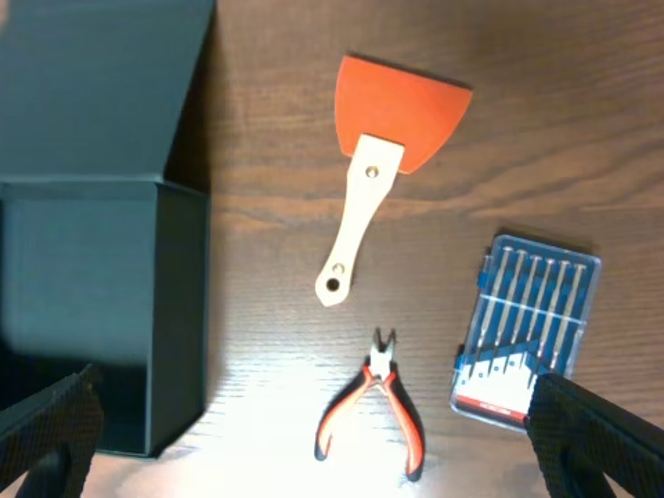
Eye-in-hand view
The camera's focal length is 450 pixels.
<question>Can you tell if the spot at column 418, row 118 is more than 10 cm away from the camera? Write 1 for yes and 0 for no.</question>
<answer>1</answer>
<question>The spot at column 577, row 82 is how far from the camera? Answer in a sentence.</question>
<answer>The distance from the camera to the spot at column 577, row 82 is 32.5 cm.</answer>
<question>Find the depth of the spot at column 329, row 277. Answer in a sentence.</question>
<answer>From the viewpoint of this photo, the spot at column 329, row 277 is 34.3 cm away.</answer>
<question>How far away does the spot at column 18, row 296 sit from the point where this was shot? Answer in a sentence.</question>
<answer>From where the picture was taken, the spot at column 18, row 296 is about 38.1 cm away.</answer>
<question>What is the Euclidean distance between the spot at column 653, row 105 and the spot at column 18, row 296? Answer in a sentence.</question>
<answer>The spot at column 653, row 105 and the spot at column 18, row 296 sit about 52.3 cm from each other.</answer>
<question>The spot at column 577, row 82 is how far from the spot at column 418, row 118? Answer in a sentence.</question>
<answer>The distance of the spot at column 418, row 118 from the spot at column 577, row 82 is about 11.4 cm.</answer>
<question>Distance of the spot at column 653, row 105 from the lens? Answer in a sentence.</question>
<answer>The depth of the spot at column 653, row 105 is 31.9 cm.</answer>
